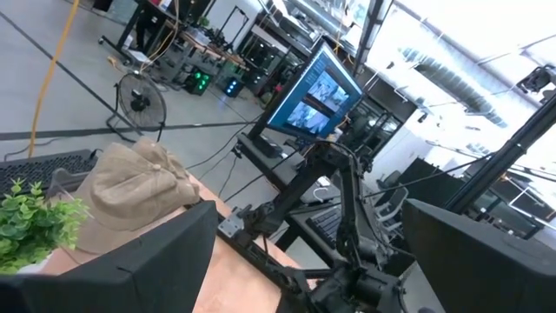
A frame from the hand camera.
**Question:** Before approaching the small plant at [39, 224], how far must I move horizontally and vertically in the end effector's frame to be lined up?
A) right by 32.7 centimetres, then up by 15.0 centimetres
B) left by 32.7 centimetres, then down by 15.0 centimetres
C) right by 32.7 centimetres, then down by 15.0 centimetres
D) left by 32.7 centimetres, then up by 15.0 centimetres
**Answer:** B) left by 32.7 centimetres, then down by 15.0 centimetres

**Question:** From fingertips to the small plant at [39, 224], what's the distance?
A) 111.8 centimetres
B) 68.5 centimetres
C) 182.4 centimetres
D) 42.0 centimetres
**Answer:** D) 42.0 centimetres

